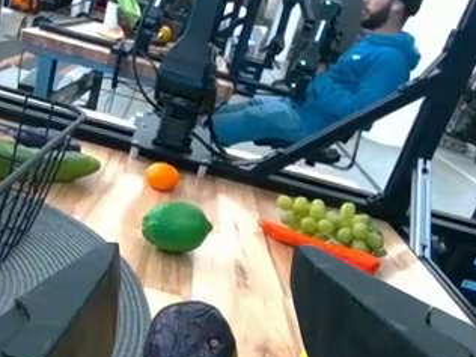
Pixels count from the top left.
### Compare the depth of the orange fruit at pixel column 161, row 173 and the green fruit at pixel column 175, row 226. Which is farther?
The orange fruit is farther.

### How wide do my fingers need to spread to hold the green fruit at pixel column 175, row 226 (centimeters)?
Around 5.7 centimeters, I'd say.

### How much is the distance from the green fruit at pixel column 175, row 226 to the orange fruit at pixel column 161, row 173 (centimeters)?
roughly 17.6 centimeters

